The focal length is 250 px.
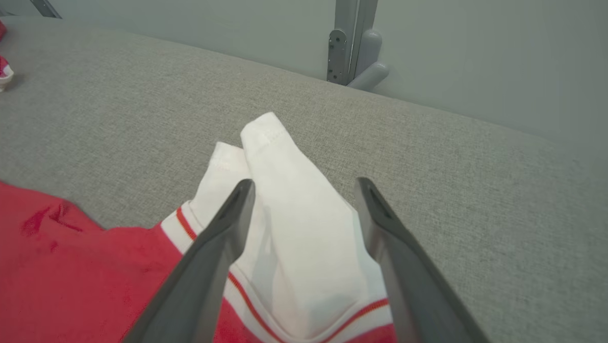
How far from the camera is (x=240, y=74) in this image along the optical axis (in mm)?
247

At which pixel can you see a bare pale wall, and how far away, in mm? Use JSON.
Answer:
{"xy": [479, 44], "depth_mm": 421}

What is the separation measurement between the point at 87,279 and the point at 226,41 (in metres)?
0.604

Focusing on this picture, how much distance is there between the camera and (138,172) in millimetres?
179

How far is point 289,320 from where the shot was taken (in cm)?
12.4

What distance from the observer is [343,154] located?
0.643 feet

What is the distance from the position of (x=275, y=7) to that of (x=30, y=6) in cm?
89.3

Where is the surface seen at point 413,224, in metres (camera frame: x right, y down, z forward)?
(0.071, 0.034, 0.168)

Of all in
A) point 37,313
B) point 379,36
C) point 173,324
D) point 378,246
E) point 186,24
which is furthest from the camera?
point 186,24

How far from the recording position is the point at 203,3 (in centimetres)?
53.7

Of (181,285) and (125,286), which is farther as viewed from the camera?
(125,286)

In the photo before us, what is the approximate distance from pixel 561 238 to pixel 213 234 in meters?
0.222

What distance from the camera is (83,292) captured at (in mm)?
138

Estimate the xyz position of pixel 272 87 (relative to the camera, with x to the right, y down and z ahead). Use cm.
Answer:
(-3.0, -8.1, 23.8)

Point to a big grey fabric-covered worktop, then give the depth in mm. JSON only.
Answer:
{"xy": [428, 161], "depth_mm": 197}

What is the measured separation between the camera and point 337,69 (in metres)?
0.561

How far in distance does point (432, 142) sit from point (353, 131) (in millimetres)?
65

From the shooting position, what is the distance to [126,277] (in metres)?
0.141

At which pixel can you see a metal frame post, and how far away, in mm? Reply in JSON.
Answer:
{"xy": [349, 33], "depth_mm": 488}

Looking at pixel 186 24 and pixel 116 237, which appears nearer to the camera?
pixel 116 237
